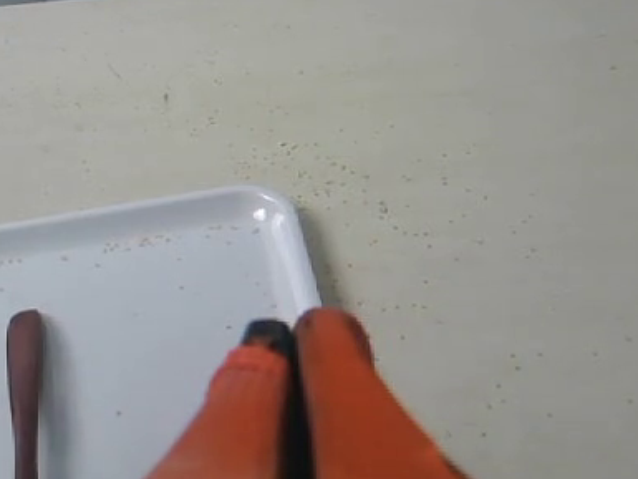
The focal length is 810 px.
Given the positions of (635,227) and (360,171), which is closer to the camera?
(635,227)

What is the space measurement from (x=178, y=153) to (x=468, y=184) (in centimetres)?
16.7

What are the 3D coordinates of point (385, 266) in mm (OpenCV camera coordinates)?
(31, 12, 390)

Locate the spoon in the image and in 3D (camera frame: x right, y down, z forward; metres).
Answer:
(22, 445), at (-0.113, 0.078, 0.318)

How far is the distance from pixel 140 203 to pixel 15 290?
7.4 cm

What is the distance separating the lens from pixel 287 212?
40.4 cm

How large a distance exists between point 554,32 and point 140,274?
332 mm

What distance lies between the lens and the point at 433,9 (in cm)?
59.4

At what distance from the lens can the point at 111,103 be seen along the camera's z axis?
0.520m

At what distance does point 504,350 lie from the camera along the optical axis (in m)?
0.347

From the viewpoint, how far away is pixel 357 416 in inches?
3.55

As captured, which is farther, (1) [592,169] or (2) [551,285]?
(1) [592,169]

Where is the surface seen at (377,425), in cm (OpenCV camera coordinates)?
(0.6, 1.9, 8.9)

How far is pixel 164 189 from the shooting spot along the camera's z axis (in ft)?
1.463

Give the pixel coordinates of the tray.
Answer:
[143, 277]

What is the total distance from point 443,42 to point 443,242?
0.207m

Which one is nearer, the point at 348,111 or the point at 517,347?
the point at 517,347

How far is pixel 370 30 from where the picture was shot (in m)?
0.574

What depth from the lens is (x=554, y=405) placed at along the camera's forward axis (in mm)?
326
